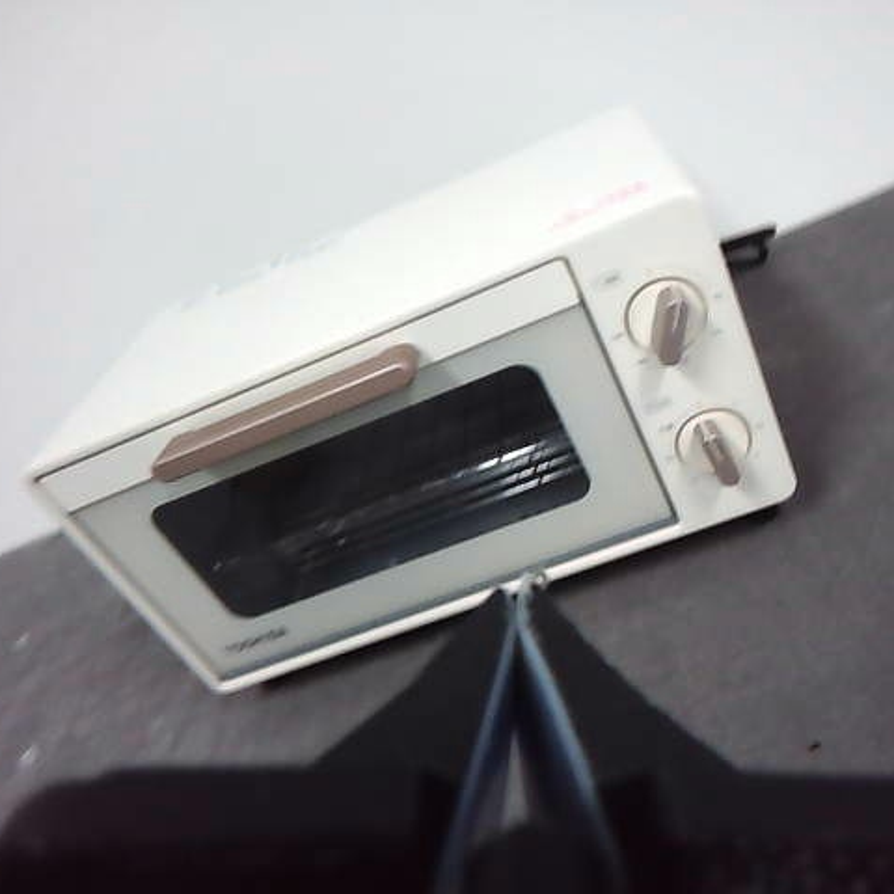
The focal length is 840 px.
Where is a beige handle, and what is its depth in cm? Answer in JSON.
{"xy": [390, 371], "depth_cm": 36.5}
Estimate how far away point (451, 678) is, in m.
0.097
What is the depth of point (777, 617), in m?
0.419
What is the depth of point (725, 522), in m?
0.487
